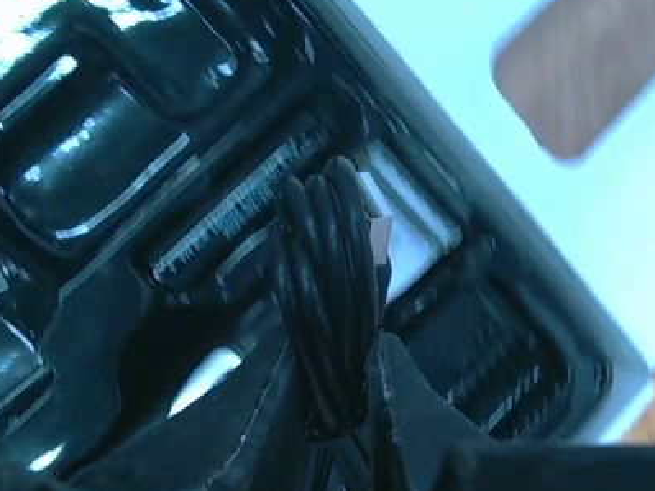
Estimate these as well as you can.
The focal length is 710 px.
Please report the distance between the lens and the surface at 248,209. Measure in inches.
8.2 inches
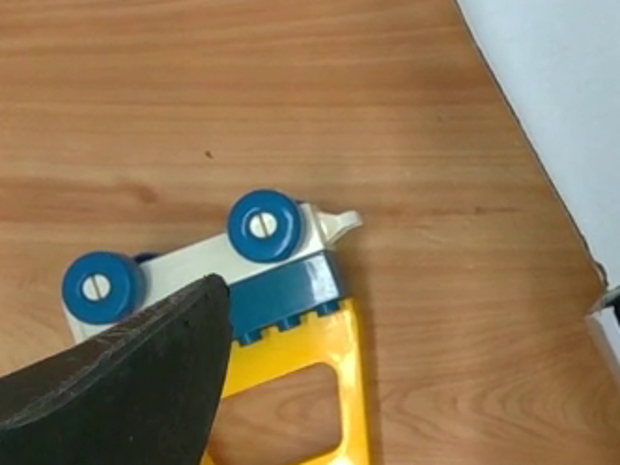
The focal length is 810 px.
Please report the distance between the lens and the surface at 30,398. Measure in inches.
3.8 inches
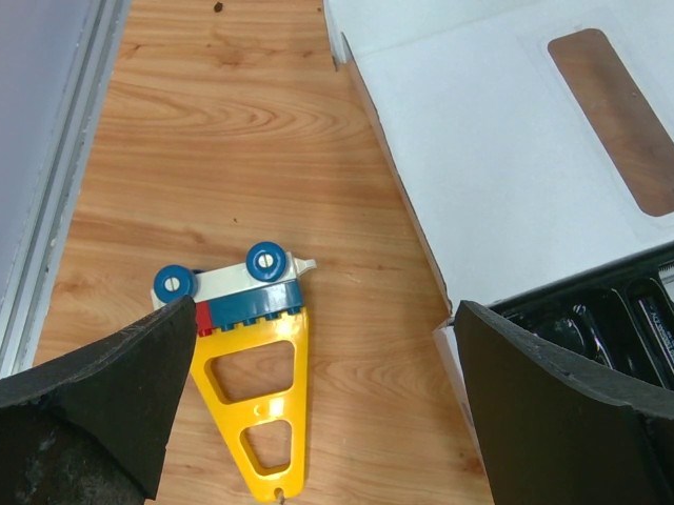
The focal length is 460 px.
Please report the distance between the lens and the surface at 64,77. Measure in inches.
18.1 inches
